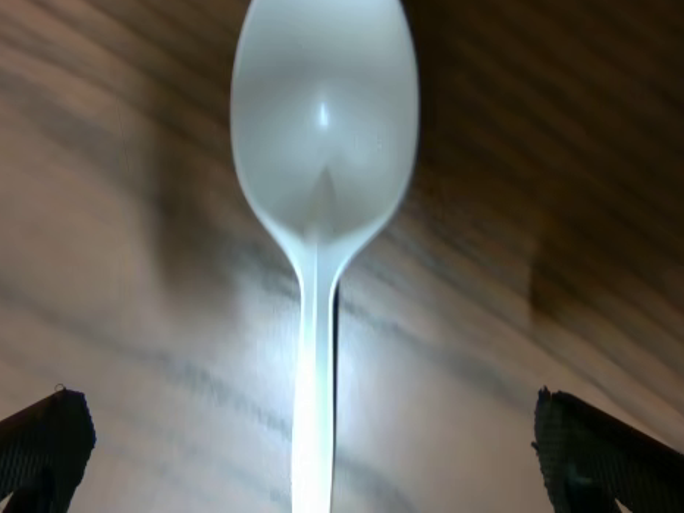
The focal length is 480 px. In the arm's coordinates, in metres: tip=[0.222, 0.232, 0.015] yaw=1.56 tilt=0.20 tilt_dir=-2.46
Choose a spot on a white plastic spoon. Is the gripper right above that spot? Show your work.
White plastic spoon: pixel (325, 74)
Going straight down, the gripper lands at: (316, 354)
Error right in the picture ≈ 0.001 m
Error up in the picture ≈ 0.065 m
Picture right, in the arm's axes = (cos(yaw), sin(yaw)) = (cos(1.56), sin(1.56)) = (0.011, 1.000)
Picture up, in the arm's axes = (-sin(yaw), cos(yaw)) = (-1.000, 0.011)
Move = error right * picture right + error up * picture up = 0.001 * (0.011, 1.000) + 0.065 * (-1.000, 0.011) = (-0.065, 0.002) m
New position = tip + move = (0.222, 0.232) + (-0.065, 0.002) = (0.157, 0.234) m
Distance to move = sqrt((-0.065)^2 + 0.002^2) = 0.065 m
Lined up (within 0.02 m)? 0.065 >= 0.02, so no
